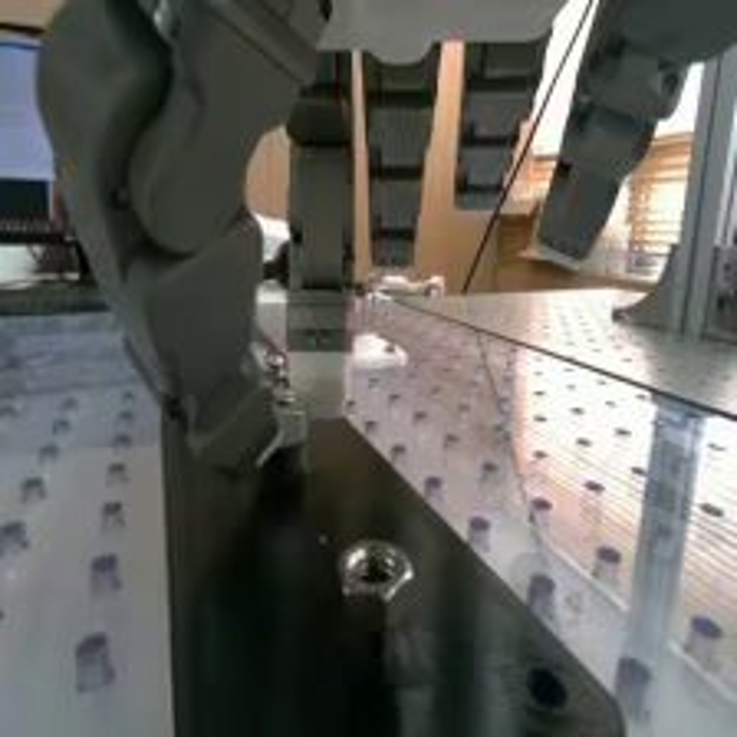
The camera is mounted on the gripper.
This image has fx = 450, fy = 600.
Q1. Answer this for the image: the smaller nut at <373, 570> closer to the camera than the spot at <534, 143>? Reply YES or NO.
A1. YES.

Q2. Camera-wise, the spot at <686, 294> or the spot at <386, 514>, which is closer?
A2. The spot at <386, 514>.

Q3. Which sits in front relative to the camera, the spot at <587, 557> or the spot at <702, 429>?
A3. The spot at <587, 557>.

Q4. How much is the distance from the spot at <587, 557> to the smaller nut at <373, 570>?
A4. 69 millimetres.

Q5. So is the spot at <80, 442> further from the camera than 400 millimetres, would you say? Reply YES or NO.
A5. NO.

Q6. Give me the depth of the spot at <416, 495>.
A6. 132 millimetres.

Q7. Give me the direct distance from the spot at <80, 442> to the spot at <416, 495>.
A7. 135 millimetres.

